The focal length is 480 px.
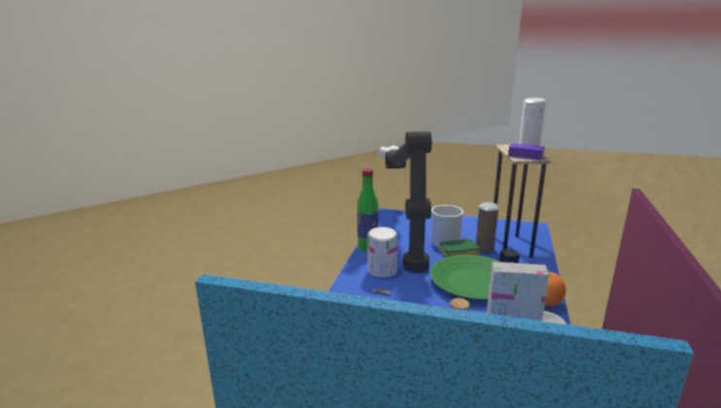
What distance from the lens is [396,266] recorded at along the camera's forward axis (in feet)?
3.951

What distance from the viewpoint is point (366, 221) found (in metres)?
1.294

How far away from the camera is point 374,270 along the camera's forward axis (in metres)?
1.191

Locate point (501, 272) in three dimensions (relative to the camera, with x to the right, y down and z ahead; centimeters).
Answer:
(25.7, 12.5, 86.7)

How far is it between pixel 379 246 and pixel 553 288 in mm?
401

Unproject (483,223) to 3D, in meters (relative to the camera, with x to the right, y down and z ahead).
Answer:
(0.329, 0.051, 1.281)

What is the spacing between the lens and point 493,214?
1267 mm

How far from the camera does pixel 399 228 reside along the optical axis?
1.471m

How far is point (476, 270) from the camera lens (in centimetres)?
121.8

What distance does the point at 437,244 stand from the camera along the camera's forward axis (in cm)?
135.4

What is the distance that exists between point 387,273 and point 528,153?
0.460 meters

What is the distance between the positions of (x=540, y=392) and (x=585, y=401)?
1.85 inches

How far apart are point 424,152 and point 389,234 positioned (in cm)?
21.7

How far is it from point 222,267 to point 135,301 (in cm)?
50.7

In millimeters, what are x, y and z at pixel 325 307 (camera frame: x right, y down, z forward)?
(-42, 125, 572)

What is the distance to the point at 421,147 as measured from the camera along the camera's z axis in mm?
1133

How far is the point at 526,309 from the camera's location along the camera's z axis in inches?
34.94

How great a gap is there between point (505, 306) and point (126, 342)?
6.324 feet
